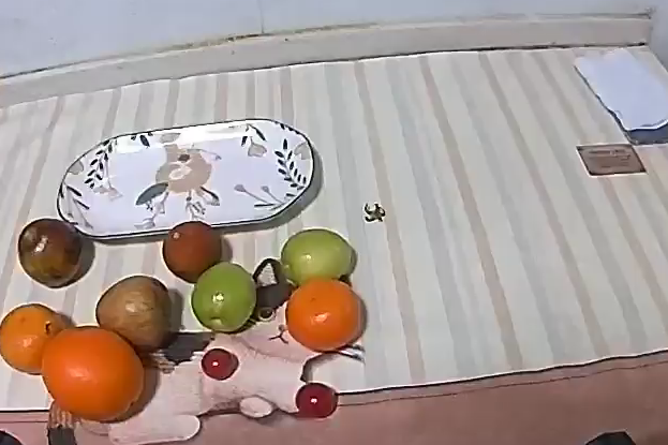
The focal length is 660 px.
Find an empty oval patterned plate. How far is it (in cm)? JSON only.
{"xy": [285, 188], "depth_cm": 69.4}
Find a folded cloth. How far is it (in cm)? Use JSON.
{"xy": [627, 91], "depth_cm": 75.4}
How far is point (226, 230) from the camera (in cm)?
67.3
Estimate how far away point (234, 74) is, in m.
0.86
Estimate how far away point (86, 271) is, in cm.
65.2
